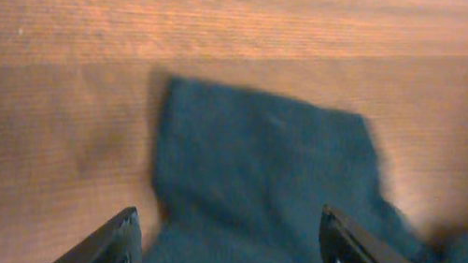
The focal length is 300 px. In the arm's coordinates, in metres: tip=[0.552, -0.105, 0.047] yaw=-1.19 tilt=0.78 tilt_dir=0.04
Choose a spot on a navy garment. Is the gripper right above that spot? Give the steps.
Navy garment: pixel (263, 156)
Where the gripper would land: (195, 214)
Gap right in the picture: about 0.035 m
Gap up in the picture: about 0.029 m
Picture right, in the arm's axes = (cos(yaw), sin(yaw)) = (cos(-1.19), sin(-1.19)) = (0.372, -0.928)
Picture up, in the arm's axes = (-sin(yaw), cos(yaw)) = (0.928, 0.372)
Move = gap right * picture right + gap up * picture up = 0.035 * (0.372, -0.928) + 0.029 * (0.928, 0.372) = (0.040, -0.022) m
Goal = tip + move = (0.552, -0.105) + (0.040, -0.022) = (0.592, -0.127) m
Length of the move = sqrt(0.040^2 + (-0.022)^2) = 0.046 m
Lined up (within 0.02 m)? 0.046 >= 0.02, so no
